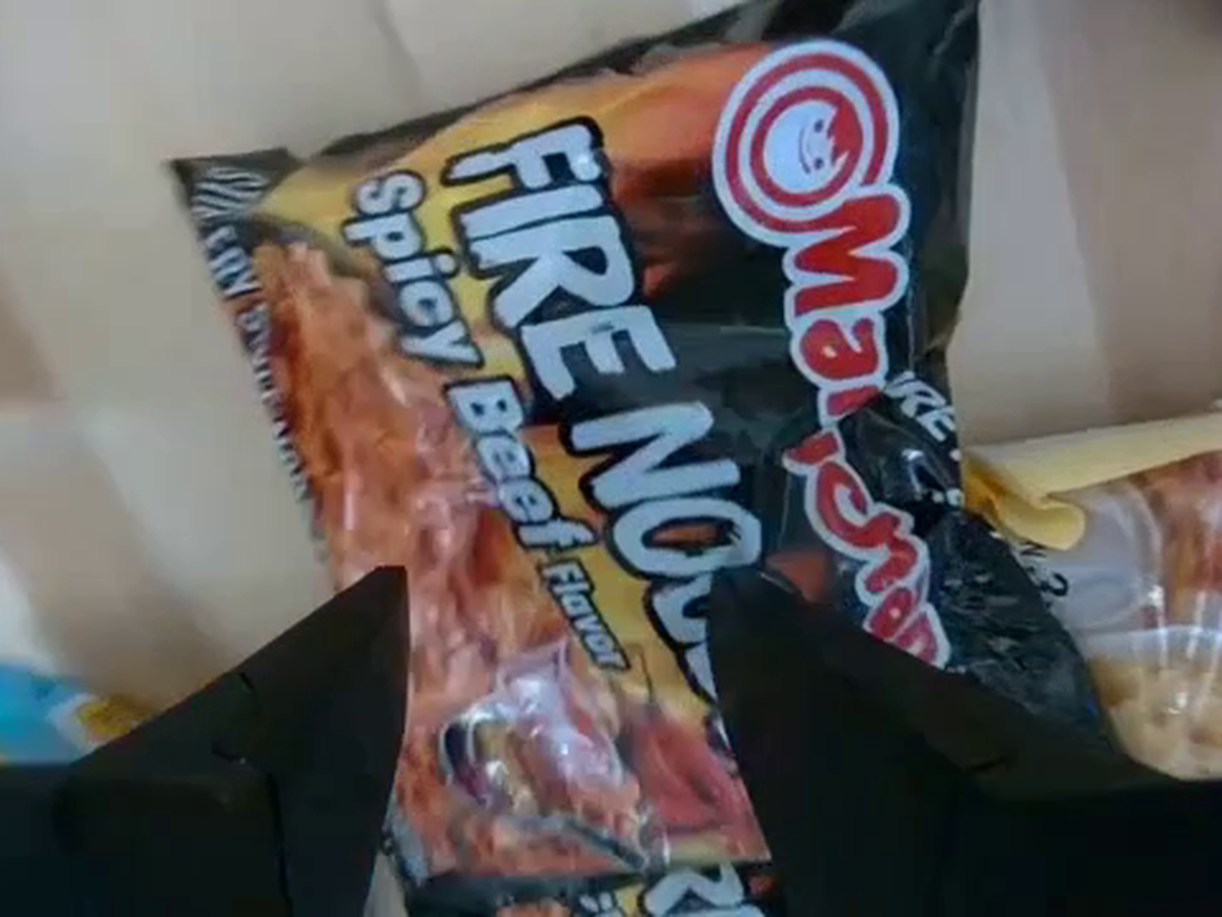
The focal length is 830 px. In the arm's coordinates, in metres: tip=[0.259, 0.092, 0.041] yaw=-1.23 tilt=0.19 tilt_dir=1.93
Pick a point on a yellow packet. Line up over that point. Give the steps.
Yellow packet: at (1190, 587)
Going straight down, the gripper lands at: (572, 591)
Gap right in the image ~ 0.084 m
Gap up in the image ~ 0.001 m
Image right, in the arm's axes = (cos(yaw), sin(yaw)) = (cos(-1.23), sin(-1.23)) = (0.334, -0.942)
Image up, in the arm's axes = (-sin(yaw), cos(yaw)) = (0.942, 0.334)
Move = gap right * image right + gap up * image up = 0.084 * (0.334, -0.942) + 0.001 * (0.942, 0.334) = (0.029, -0.079) m
New position = tip + move = (0.259, 0.092) + (0.029, -0.079) = (0.288, 0.013) m
Distance to move = sqrt(0.029**2 + (-0.079)**2) = 0.084 m
Lined up to begin with (within 0.02 m)? 0.084 >= 0.02, so no
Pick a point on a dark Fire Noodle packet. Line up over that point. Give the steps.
Dark Fire Noodle packet: at (653, 436)
Going straight down, the gripper lands at: (572, 591)
Gap right in the image ~ 0.009 m
Gap up in the image ~ 0.022 m
Image right, in the arm's axes = (cos(yaw), sin(yaw)) = (cos(-1.23), sin(-1.23)) = (0.334, -0.942)
Image up, in the arm's axes = (-sin(yaw), cos(yaw)) = (0.942, 0.334)
Move = gap right * image right + gap up * image up = 0.009 * (0.334, -0.942) + 0.022 * (0.942, 0.334) = (0.024, -0.001) m
New position = tip + move = (0.259, 0.092) + (0.024, -0.001) = (0.283, 0.091) m
Distance to move = sqrt(0.024**2 + (-0.001)**2) = 0.024 m
Lined up to begin with (within 0.02 m)? 0.024 >= 0.02, so no
